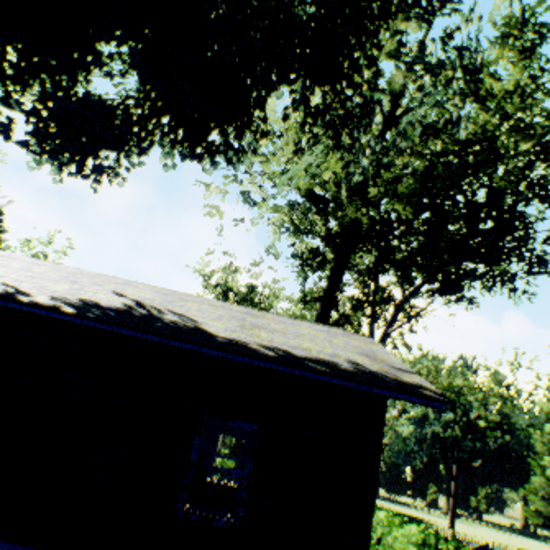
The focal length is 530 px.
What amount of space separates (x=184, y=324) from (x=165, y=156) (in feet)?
18.2

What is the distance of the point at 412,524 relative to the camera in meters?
21.2

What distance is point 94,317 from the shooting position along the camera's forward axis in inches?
322

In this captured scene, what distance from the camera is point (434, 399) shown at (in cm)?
825

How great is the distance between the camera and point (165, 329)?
8.61m

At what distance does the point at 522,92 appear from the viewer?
20206 millimetres

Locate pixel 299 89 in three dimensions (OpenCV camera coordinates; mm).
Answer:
(758, -5876, 16047)

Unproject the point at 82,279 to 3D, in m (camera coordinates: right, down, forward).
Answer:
(-4.64, 0.06, 12.66)

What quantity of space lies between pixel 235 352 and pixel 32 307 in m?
3.27

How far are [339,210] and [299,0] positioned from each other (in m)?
9.74

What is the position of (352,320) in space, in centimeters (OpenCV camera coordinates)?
(361, 205, 2513)

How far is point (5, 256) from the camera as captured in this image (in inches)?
542

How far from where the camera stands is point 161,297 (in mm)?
12713

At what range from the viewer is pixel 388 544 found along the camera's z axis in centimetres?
2212

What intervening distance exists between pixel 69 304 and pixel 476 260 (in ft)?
87.2

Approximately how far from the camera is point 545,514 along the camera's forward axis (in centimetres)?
8014
